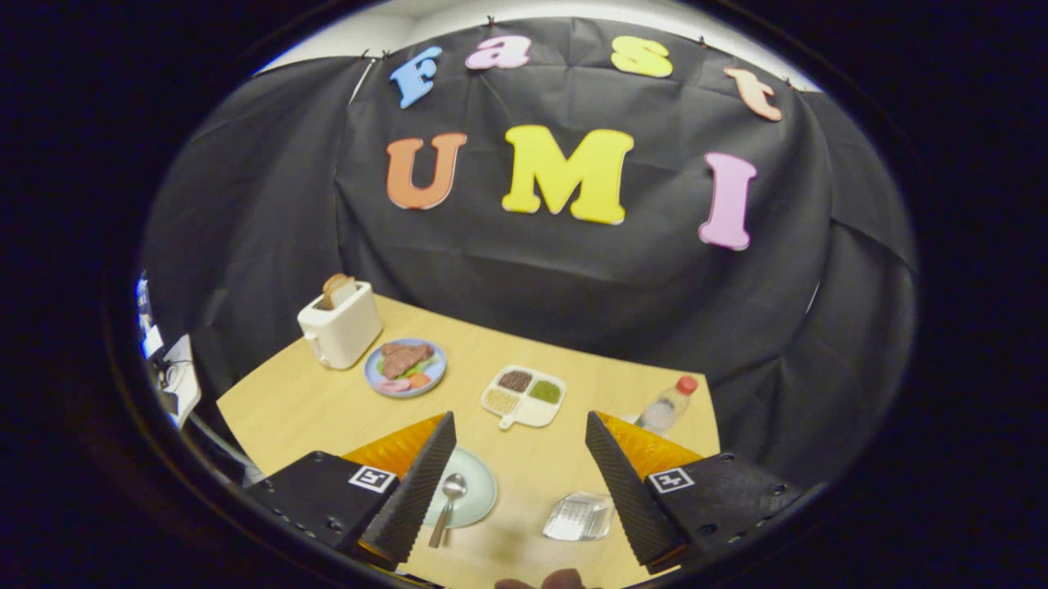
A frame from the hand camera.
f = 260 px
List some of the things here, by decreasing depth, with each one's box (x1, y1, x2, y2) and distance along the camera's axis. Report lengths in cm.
- orange letter: [387, 133, 467, 209], 71.3 cm
- yellow letter: [502, 125, 634, 225], 57.0 cm
- dark brown object: [498, 371, 532, 392], 56.9 cm
- blue plate: [364, 339, 447, 398], 56.1 cm
- brown steak: [382, 344, 434, 380], 55.0 cm
- white divided tray: [481, 365, 567, 430], 49.9 cm
- bread slice: [323, 272, 356, 310], 48.7 cm
- white toaster: [297, 281, 383, 370], 46.2 cm
- bottle with red cap: [635, 375, 698, 435], 32.6 cm
- silver spoon: [428, 473, 467, 547], 29.5 cm

